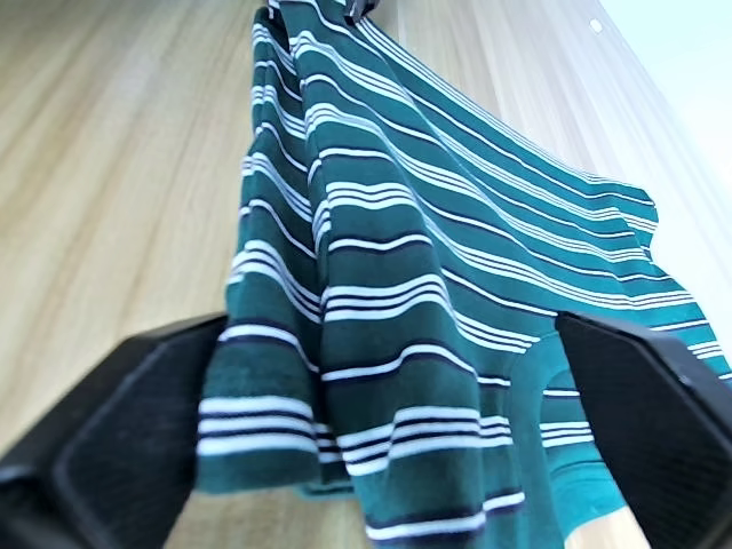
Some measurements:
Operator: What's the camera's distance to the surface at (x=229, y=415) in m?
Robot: 0.07 m
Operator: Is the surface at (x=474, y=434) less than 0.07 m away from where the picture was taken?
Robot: no
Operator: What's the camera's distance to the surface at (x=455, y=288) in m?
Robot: 0.15 m
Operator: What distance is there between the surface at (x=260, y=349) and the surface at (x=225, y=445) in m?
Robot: 0.02 m
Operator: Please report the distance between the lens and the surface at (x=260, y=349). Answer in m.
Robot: 0.08 m
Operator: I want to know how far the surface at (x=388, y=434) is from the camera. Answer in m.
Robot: 0.08 m
